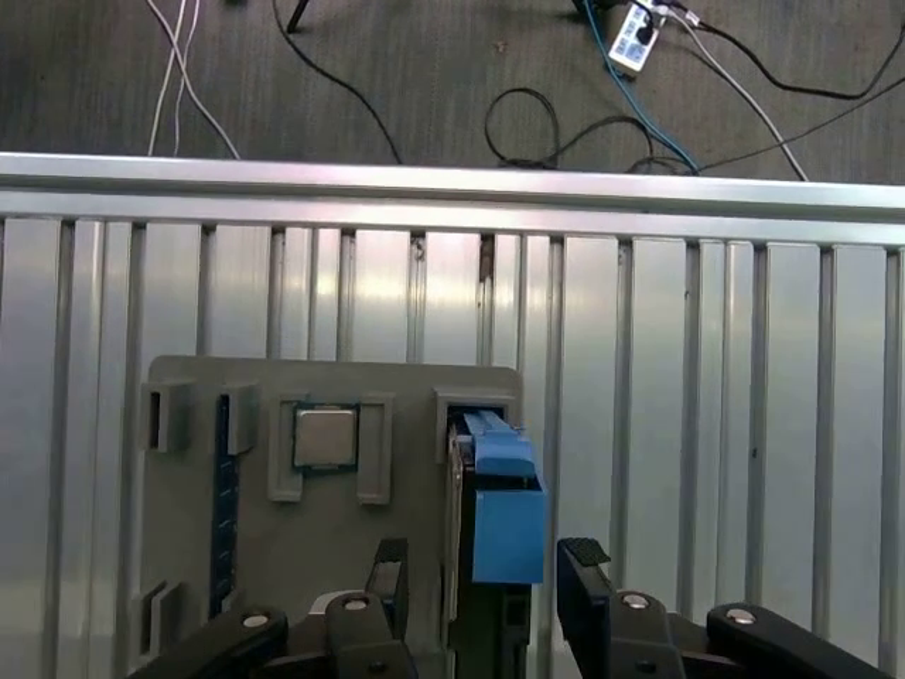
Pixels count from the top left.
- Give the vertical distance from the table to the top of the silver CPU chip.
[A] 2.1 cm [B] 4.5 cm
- [A]
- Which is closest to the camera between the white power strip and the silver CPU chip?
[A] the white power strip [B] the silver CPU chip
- [B]
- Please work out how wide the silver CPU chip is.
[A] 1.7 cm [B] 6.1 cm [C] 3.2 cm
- [C]
